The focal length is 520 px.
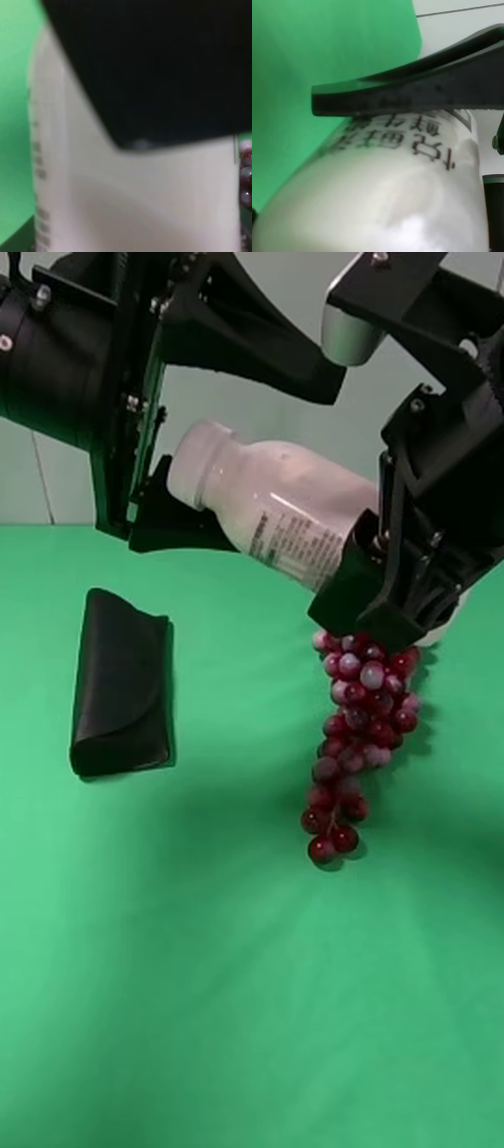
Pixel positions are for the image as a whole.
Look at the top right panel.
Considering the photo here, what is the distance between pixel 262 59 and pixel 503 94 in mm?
301

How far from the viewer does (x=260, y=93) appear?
42.2 centimetres

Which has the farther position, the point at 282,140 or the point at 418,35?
the point at 418,35

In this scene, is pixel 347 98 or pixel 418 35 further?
pixel 418 35

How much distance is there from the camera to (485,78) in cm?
15.7

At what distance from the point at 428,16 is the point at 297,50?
0.313m

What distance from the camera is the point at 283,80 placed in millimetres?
449

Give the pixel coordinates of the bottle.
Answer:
(370, 229)

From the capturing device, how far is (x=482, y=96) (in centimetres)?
15.8

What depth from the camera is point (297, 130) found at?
0.465m

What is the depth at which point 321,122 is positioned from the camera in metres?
0.500

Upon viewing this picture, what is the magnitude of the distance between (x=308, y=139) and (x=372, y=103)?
1.082 ft

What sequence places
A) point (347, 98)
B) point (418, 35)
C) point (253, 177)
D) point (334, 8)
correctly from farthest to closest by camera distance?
point (418, 35)
point (334, 8)
point (253, 177)
point (347, 98)

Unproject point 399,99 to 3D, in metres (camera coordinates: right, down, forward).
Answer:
(0.006, -0.008, 0.157)

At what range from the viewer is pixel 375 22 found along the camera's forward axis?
60.8cm

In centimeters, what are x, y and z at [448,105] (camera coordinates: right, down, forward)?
(2.2, -0.6, 15.8)

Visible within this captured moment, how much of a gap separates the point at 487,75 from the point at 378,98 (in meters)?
0.034

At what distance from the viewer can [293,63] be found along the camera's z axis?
46.2 cm
